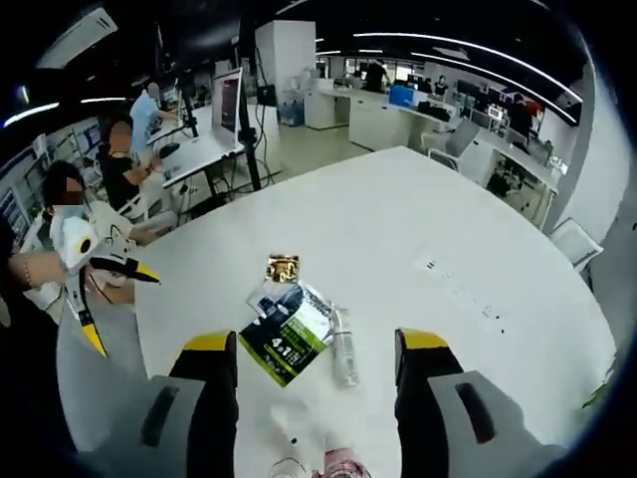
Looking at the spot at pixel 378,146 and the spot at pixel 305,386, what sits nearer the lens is the spot at pixel 305,386.
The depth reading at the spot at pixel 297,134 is 3202 mm.
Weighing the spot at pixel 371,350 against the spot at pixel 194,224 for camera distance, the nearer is the spot at pixel 371,350.
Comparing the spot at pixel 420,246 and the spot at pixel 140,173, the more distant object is the spot at pixel 140,173.
